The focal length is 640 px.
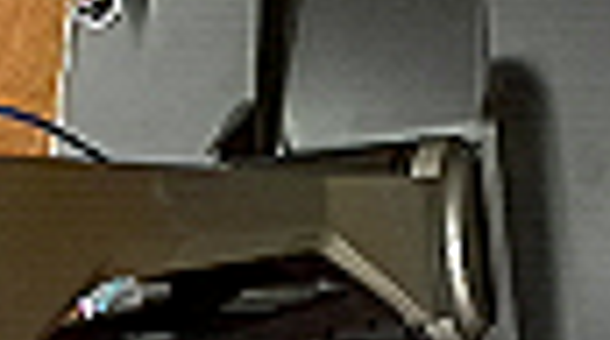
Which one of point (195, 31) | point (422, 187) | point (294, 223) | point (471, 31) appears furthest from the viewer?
point (195, 31)

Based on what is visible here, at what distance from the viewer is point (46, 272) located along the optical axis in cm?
15.9

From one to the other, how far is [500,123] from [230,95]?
23.2cm

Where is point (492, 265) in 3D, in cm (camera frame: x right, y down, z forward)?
(11.2, 5.7, 37.4)

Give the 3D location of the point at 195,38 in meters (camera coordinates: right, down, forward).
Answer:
(-0.092, -0.113, 0.562)

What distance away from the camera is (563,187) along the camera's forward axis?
1.218 ft

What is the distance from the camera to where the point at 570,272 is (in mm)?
363

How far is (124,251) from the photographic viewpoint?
0.178 metres

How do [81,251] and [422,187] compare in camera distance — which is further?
[422,187]

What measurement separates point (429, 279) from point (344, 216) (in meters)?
0.083

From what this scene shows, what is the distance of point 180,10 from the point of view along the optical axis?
57.6 cm

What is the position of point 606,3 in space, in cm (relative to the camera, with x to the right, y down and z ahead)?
(18.9, -10.5, 37.6)

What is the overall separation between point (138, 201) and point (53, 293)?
0.107 feet

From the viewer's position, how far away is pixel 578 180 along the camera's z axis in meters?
0.369

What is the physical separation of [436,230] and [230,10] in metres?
0.291

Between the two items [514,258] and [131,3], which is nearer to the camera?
[514,258]

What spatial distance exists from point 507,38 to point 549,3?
1.39 inches

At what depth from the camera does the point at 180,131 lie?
55.1 centimetres

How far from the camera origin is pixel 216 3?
556 millimetres

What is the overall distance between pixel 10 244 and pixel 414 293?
22.4 cm

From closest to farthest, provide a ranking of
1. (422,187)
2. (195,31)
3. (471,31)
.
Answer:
(422,187) < (471,31) < (195,31)

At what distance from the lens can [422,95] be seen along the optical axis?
45.7 cm

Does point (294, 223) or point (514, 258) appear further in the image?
point (514, 258)
